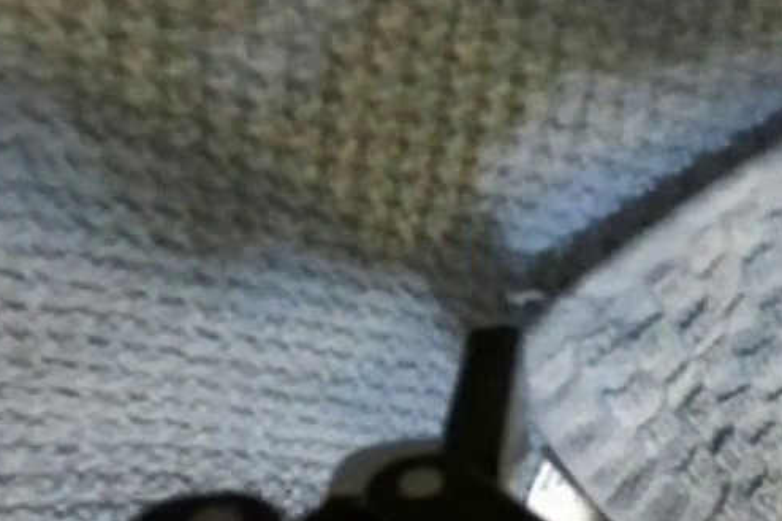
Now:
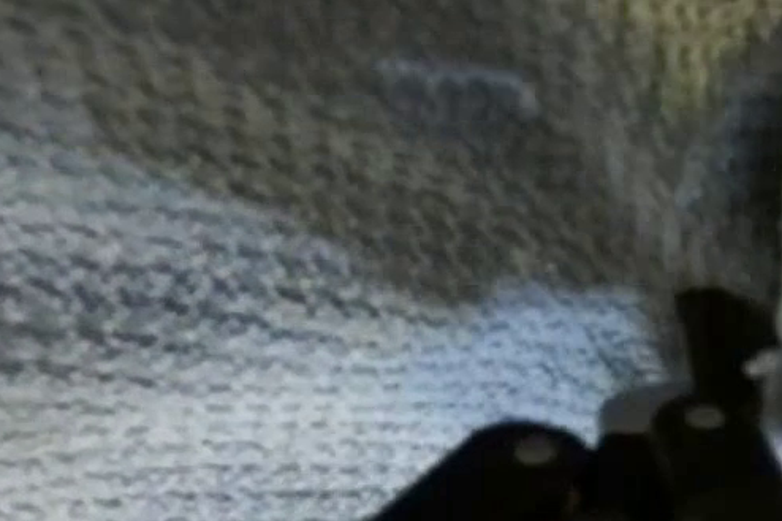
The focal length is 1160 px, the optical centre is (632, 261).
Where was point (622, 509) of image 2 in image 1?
on the gripper
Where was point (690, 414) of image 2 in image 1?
on the gripper
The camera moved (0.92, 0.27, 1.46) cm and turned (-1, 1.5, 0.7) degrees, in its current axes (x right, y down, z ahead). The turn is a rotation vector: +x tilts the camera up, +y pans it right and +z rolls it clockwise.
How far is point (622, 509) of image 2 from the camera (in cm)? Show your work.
In image 1: it moves with the camera, so can't triangulate
Depth by eye ≈ 12.0 cm
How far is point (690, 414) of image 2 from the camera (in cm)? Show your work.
In image 1: it moves with the camera, so can't triangulate
Depth by eye ≈ 12.7 cm
